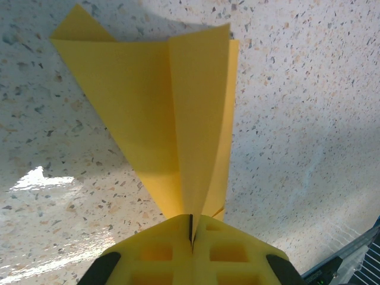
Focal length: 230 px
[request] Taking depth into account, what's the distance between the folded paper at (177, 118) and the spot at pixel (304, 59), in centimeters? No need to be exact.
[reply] That's roughly 10 cm.
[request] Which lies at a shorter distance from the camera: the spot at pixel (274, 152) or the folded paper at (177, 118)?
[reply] The closer one is the folded paper at (177, 118).
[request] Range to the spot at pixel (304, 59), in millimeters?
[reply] It's 150 mm away.
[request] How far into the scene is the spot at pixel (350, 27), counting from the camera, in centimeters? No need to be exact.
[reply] 16 cm, roughly.
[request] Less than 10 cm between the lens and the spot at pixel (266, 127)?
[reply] No
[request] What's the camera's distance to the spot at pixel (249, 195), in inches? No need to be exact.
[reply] It's roughly 7 in from the lens.
